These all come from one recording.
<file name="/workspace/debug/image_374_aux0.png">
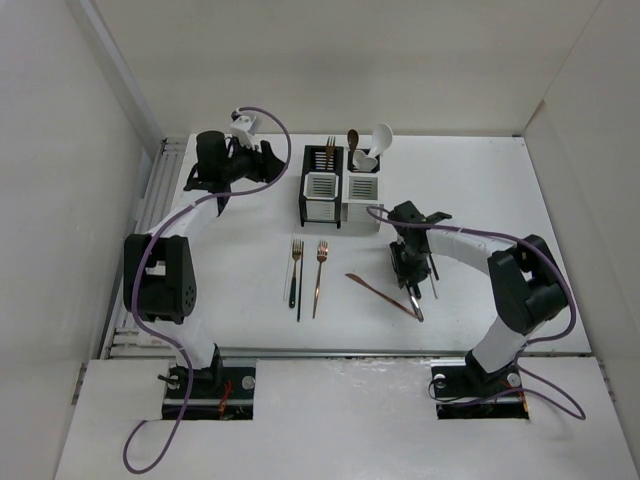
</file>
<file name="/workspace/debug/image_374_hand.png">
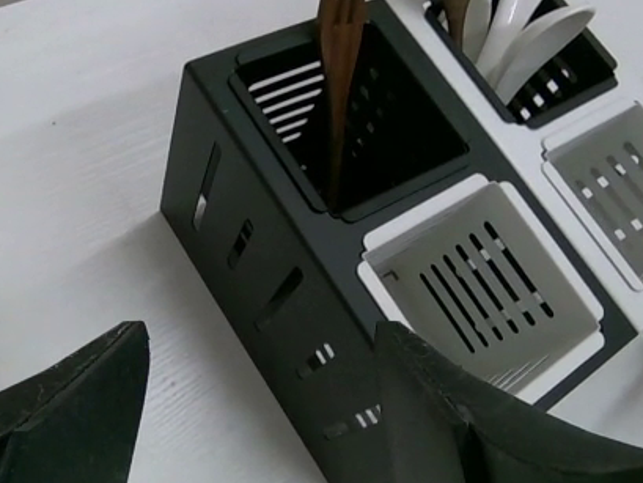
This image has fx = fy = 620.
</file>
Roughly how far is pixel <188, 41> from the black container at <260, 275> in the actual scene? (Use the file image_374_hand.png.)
Roughly 8.3 inches.
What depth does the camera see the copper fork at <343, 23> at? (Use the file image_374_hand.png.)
Roughly 10.6 inches.
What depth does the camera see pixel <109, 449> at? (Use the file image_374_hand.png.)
Roughly 4.4 inches.
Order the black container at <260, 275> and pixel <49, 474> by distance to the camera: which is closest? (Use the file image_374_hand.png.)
Pixel <49, 474>.
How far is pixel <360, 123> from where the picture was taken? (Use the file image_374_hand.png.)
Roughly 12.7 inches.
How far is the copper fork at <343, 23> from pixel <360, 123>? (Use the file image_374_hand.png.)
Roughly 2.5 inches.
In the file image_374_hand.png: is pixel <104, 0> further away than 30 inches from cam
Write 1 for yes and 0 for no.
0
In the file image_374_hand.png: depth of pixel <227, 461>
Roughly 12.2 inches.
